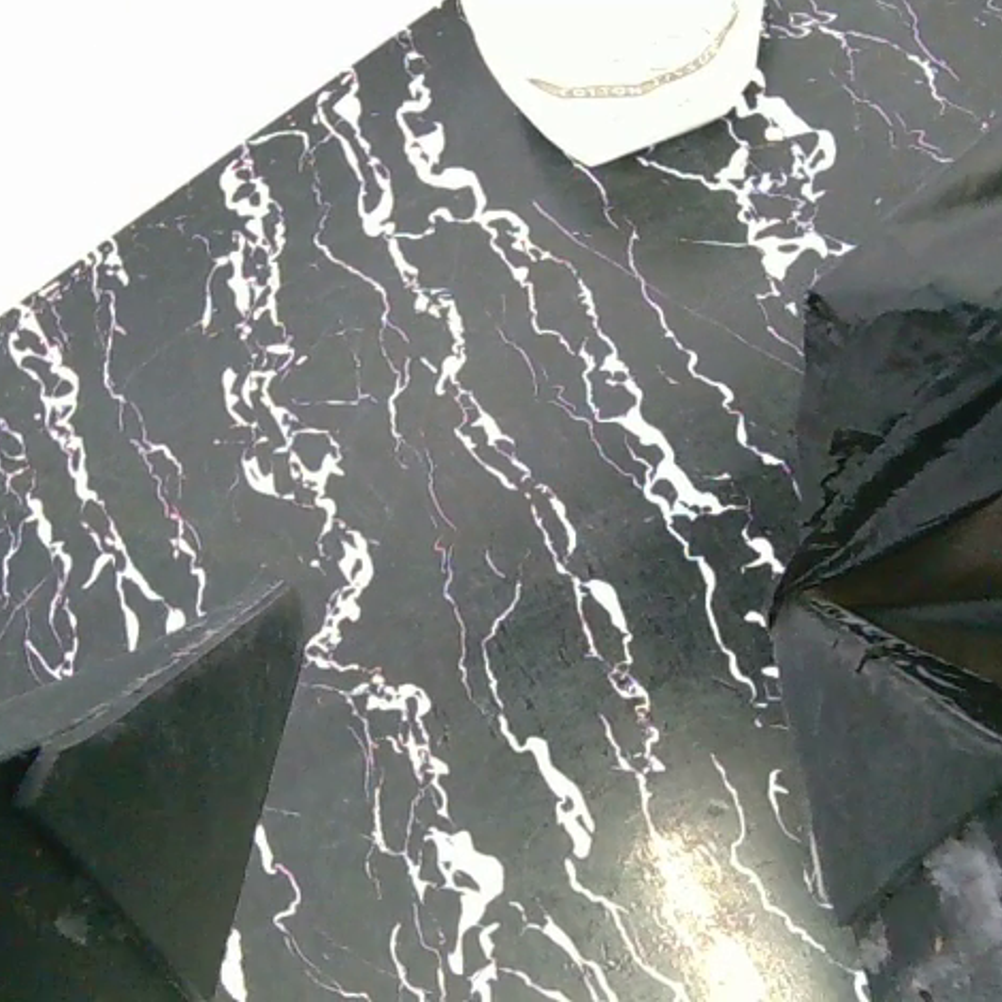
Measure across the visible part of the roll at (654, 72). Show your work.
Physical size ≈ 12.1 cm
Opposite edges: (491, 72), (753, 72)
Size in the image = 753 − 491 = 262 px
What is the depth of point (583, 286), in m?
0.399
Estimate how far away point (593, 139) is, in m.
0.393
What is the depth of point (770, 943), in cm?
31.9
